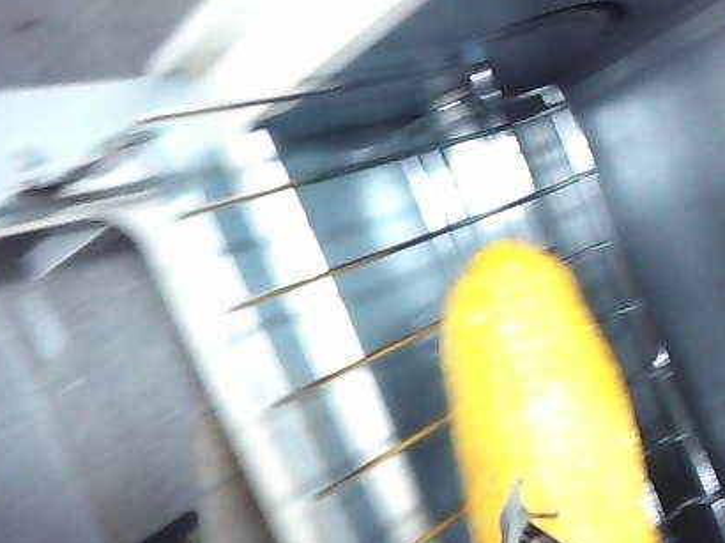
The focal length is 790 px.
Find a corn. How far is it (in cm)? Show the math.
Position in the image: (531, 372)
Edges: (470, 513), (645, 469)
Size in pixels = √((645 - 470)² + (513 - 469)²) = 180 px
Physical size ≈ 4.8 cm
Depth = focal length · physical size / size in pixels = 790 · 4.8 / 180 = 21.1 cm
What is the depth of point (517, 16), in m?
0.236
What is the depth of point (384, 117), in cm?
26.9
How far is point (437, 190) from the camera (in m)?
0.286
